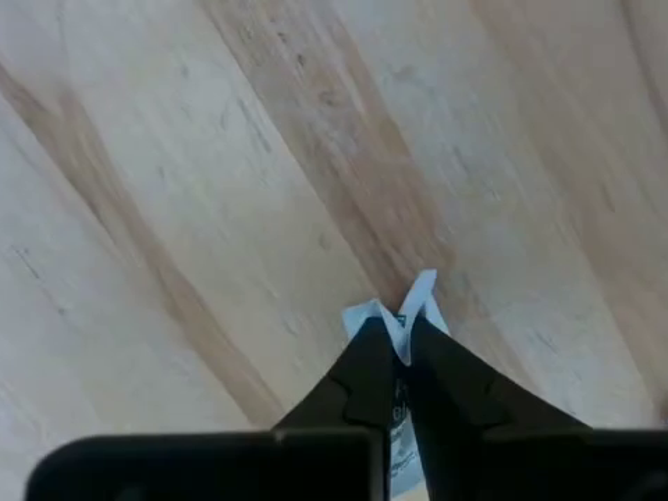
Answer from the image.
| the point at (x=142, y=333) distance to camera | 4.0 inches |
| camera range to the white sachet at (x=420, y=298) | 3.8 inches |
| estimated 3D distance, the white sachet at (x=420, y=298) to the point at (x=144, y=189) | 2.4 inches |
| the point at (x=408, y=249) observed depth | 3.7 inches |
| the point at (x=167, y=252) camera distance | 3.8 inches |
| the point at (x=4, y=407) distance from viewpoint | 4.4 inches |
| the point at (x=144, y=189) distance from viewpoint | 3.6 inches |
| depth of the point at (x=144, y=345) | 4.1 inches |
